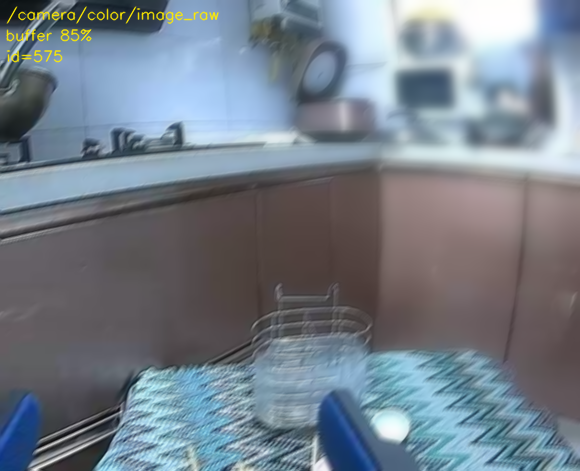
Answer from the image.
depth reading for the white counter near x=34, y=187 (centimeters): 49
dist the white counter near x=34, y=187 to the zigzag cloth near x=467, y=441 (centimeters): 63
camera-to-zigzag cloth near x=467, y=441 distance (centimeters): 50
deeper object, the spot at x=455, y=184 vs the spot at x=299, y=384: spot at x=455, y=184
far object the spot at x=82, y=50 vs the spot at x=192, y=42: spot at x=192, y=42
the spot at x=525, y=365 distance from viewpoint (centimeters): 117
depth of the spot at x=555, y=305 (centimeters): 110
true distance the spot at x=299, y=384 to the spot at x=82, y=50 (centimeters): 106
